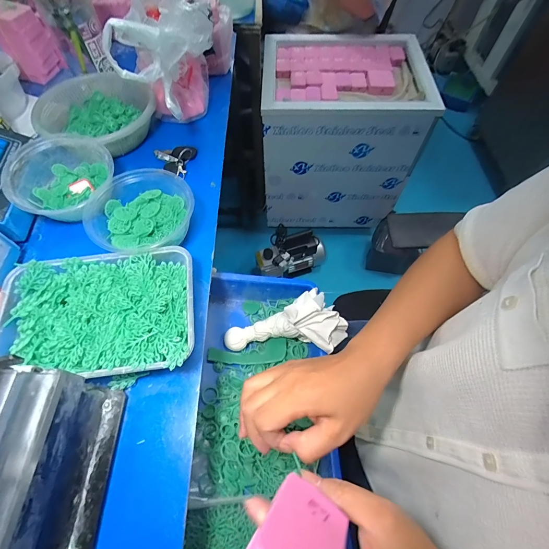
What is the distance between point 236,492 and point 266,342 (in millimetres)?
208

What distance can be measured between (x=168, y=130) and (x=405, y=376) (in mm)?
549

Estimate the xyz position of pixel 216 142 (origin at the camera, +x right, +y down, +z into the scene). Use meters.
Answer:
(-0.104, -0.238, 0.546)

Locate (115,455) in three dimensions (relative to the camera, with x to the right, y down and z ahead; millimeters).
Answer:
(-160, 181, 302)

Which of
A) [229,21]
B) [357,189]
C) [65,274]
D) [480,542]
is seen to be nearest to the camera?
[480,542]

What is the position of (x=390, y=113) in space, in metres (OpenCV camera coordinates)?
(0.316, -0.440, 0.825)

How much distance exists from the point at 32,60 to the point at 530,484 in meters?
0.906

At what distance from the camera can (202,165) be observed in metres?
0.508

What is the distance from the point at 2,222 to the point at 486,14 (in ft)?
6.146

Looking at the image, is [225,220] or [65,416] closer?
[65,416]

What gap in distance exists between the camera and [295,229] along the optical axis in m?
1.318

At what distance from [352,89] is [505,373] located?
962 millimetres

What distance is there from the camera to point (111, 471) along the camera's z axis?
0.296 m

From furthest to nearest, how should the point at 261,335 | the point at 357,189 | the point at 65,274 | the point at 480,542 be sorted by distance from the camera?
1. the point at 357,189
2. the point at 261,335
3. the point at 65,274
4. the point at 480,542

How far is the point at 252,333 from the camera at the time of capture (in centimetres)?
49.2

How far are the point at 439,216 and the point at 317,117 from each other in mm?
490

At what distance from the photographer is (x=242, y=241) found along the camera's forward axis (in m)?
1.351

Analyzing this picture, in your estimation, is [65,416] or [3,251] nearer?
[65,416]

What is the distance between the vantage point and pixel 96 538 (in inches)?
10.76

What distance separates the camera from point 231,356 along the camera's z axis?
0.493 meters

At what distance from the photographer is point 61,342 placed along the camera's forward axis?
1.053 ft

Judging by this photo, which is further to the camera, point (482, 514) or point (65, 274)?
point (65, 274)

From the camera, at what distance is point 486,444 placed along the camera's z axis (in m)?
0.206
